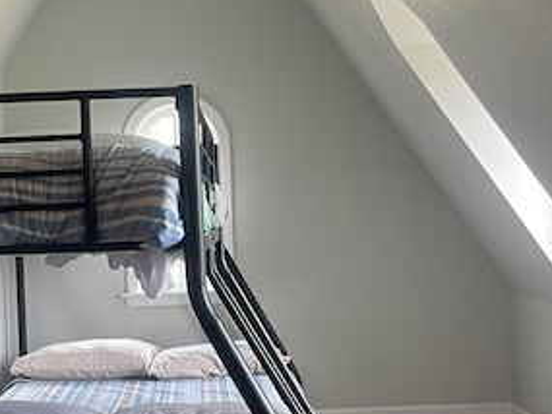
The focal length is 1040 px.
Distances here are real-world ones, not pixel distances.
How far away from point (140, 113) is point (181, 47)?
0.41 meters

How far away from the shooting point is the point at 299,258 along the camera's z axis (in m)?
5.56

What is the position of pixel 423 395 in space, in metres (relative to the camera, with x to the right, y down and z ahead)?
(0.78, 1.01, 5.61)

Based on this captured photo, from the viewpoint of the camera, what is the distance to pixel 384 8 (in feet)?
13.7

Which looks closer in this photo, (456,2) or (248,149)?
(456,2)

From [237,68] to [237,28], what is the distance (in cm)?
21

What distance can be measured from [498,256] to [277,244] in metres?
1.13

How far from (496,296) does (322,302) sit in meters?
0.93

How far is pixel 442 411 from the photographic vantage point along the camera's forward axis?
560cm

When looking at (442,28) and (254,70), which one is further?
(254,70)

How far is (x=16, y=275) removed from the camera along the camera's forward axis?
5.24 meters

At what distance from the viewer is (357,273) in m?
5.59

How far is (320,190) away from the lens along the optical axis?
219 inches

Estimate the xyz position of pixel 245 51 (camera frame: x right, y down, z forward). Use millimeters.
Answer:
(-166, -821, 5525)

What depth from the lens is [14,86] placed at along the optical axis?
214 inches

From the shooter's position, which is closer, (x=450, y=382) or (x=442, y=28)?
(x=442, y=28)

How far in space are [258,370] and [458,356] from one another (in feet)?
5.24

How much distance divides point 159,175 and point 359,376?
3.76 metres

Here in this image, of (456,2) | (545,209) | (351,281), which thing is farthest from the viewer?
(351,281)

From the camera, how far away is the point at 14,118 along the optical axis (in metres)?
5.54

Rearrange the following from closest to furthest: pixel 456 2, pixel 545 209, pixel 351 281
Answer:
pixel 456 2 → pixel 545 209 → pixel 351 281

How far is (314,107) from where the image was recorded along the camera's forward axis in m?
5.56

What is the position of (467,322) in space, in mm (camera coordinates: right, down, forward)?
(1019, 617, 5625)
